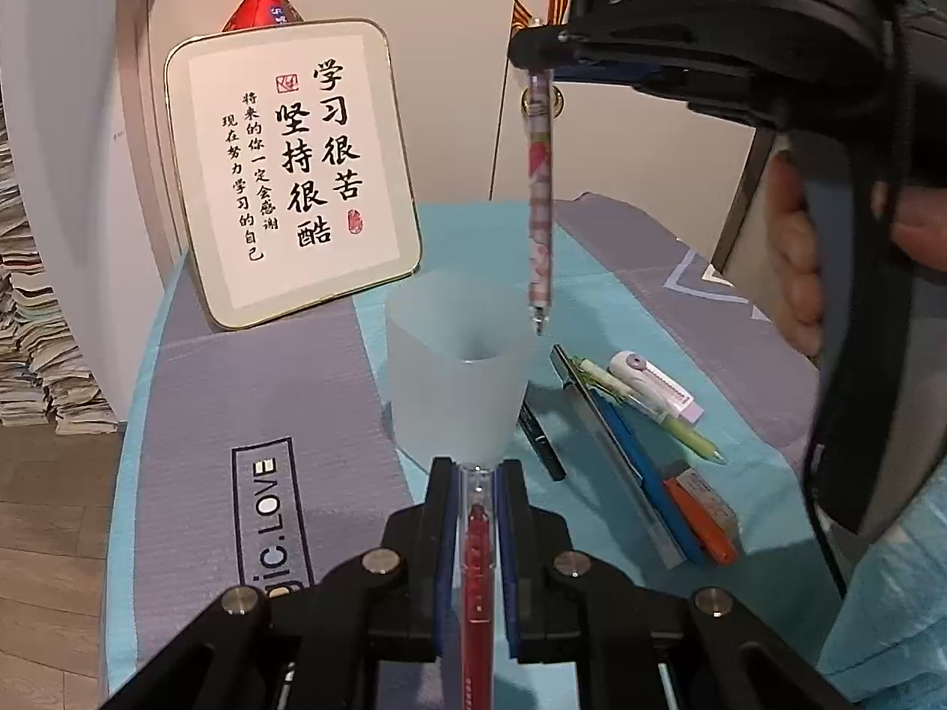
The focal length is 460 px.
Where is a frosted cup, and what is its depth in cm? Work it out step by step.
Location: (469, 404)
Edge pixels: (387, 372), (528, 368)
Apparent size = √((528 − 387)² + (372 − 368)²) = 141 px
Real size ≈ 7.0 cm
Depth = focal length × real size ÷ apparent size = 460 × 7.0 ÷ 141 = 22.8 cm
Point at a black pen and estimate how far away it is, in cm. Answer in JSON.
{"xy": [531, 428], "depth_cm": 28.5}
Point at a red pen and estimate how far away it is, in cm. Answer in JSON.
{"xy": [477, 525], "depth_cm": 11.2}
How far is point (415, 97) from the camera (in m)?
0.578
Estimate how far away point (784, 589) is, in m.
0.206
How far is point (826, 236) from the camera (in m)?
0.090
